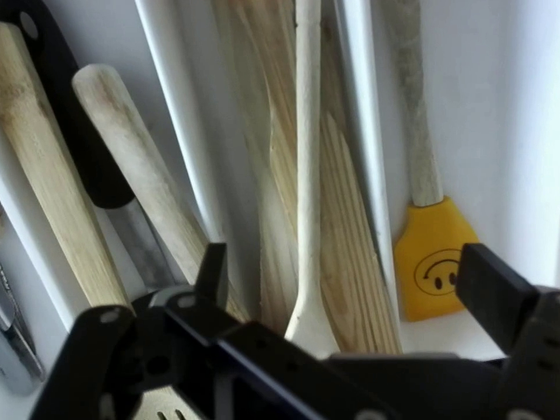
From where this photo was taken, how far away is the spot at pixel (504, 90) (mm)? 244
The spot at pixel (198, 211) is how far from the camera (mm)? 226
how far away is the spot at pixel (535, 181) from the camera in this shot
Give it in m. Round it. 0.24
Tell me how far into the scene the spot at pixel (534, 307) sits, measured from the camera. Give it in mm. 119
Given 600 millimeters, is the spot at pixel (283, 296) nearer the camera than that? yes
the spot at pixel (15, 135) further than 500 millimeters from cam no
